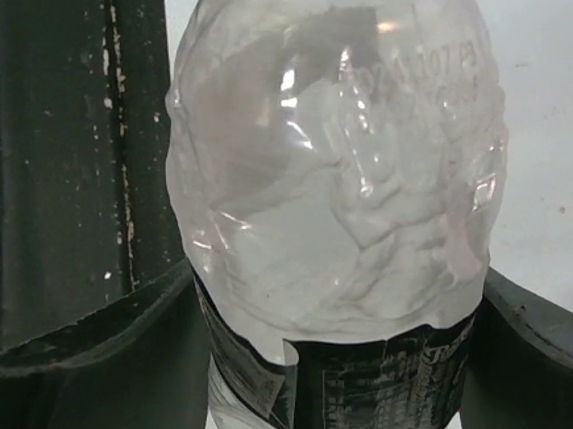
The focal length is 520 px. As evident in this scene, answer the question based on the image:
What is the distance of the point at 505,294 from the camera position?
9.8cm

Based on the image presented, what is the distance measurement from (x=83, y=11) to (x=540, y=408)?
12.23 inches

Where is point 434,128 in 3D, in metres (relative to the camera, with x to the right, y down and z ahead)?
(0.020, -0.012, 0.067)

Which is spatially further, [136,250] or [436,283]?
[136,250]

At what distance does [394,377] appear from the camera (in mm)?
86

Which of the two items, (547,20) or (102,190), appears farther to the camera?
(547,20)

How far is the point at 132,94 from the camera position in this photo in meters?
0.302

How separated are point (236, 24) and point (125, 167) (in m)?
0.239

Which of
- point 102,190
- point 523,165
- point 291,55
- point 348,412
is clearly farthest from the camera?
point 523,165

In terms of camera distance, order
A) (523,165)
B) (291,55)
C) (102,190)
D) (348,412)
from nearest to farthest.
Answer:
(291,55), (348,412), (102,190), (523,165)

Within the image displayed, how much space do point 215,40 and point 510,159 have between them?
304 mm

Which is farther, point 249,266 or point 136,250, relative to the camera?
point 136,250

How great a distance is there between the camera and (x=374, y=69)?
0.213 feet

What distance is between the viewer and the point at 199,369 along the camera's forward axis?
11.9 cm

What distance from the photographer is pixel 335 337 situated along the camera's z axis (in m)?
0.079

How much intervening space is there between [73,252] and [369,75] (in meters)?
0.255

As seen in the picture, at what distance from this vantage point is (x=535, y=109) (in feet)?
1.111

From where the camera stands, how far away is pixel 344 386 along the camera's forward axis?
0.281 feet

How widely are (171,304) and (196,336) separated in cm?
1.8

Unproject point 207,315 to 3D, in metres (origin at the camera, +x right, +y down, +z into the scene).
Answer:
(-0.014, 0.018, 0.095)

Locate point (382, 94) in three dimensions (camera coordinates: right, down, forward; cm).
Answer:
(1.2, -1.6, 6.5)

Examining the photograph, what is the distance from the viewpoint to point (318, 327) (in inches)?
3.08

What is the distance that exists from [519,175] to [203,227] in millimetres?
302
